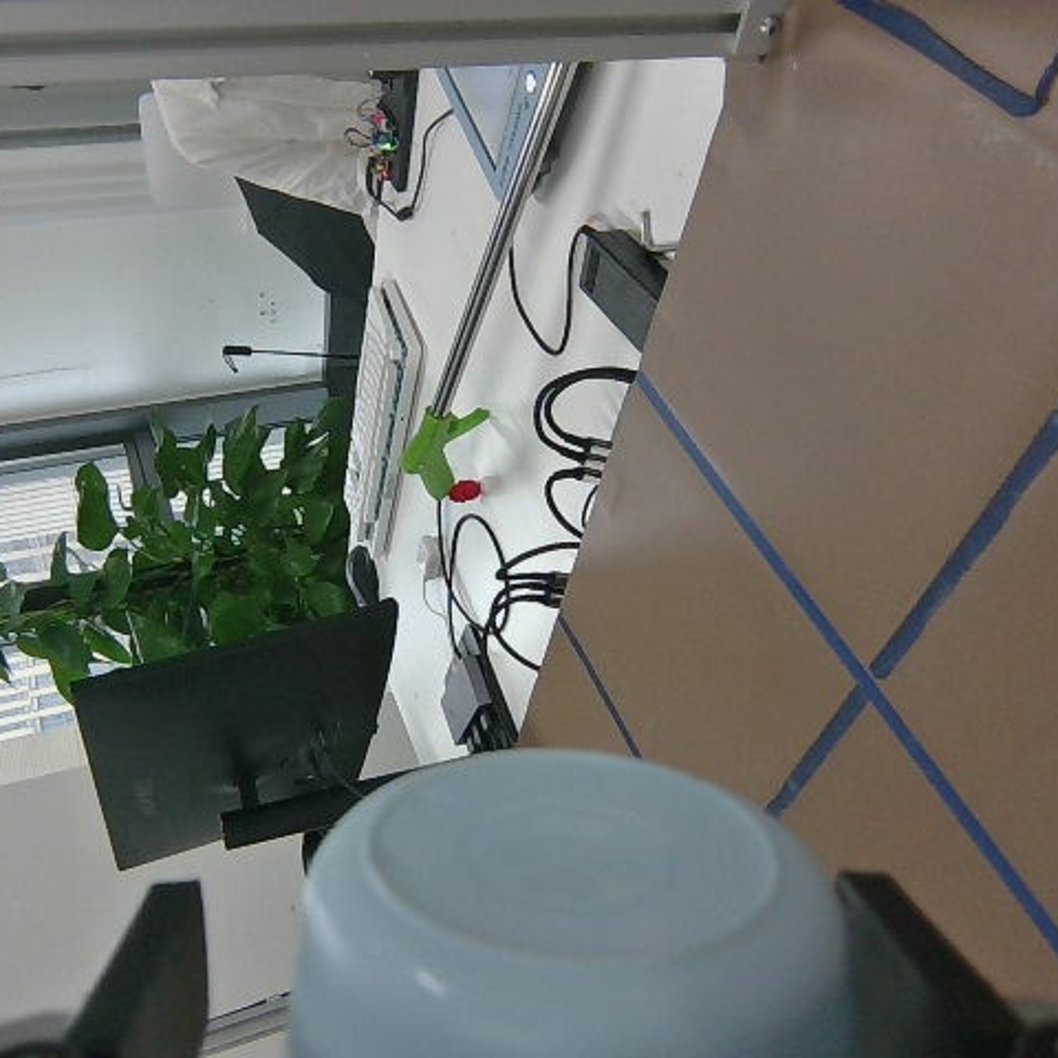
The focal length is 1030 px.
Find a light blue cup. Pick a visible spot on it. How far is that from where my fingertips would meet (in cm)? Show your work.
Where the fingertips would meet: pixel (511, 898), depth ≈ 16.0 cm
Light blue cup: pixel (527, 902), depth ≈ 10.5 cm
Ahead = object depth - fingertip depth = 10.5 - 16.0 = -5.5 cm
Right of the fingertips ≈ -0.2 cm
Down from the fingertips ≈ -1.9 cm
Total distance = sqrt(ahead^2 + right^2 + down^2) = sqrt((-5.5)^2 + (-0.2)^2 + (-1.9)^2) = 5.8 cm
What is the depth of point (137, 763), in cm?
104.6
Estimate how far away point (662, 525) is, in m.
0.640
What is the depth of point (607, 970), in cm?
9.7
